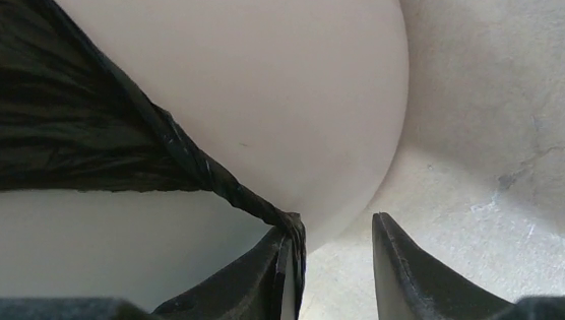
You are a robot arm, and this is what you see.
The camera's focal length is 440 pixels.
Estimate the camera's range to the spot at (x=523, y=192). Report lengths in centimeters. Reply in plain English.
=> From the viewpoint of this photo, the spot at (x=523, y=192) is 17.3 centimeters away.
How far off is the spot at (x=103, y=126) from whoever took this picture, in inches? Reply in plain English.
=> From where the picture was taken, the spot at (x=103, y=126) is about 5.4 inches away.
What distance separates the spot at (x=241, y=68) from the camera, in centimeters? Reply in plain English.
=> The spot at (x=241, y=68) lies at roughly 14.7 centimeters from the camera.
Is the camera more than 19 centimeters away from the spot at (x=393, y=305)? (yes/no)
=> no
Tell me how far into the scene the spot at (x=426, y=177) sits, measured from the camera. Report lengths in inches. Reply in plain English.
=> Seen from the camera, the spot at (x=426, y=177) lies at a depth of 8.1 inches.
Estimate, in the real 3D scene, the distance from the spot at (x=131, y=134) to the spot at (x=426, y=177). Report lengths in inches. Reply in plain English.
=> Measured in 3D, the distance from the spot at (x=131, y=134) to the spot at (x=426, y=177) is 5.3 inches.
